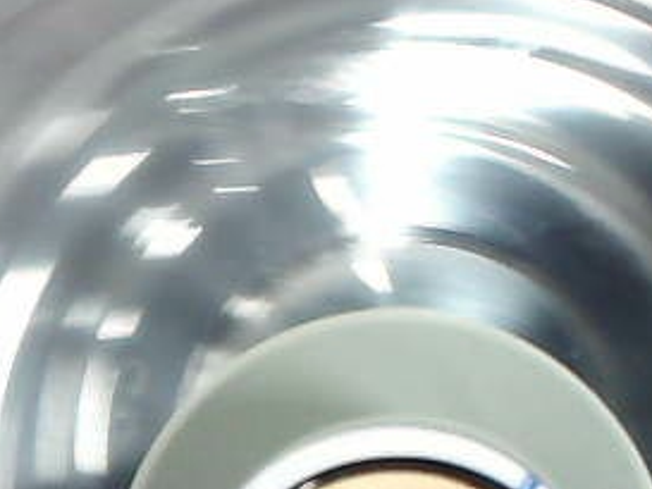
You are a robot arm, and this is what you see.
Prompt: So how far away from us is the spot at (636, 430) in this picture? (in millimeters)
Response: 297mm.

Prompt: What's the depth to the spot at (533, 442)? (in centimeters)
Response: 12.8cm.

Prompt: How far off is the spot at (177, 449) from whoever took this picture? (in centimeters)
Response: 13.5cm.

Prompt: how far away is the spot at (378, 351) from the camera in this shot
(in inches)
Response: 5.1in.

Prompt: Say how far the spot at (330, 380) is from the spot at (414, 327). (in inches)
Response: 0.5in.

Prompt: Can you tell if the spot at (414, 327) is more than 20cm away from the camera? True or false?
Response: False.

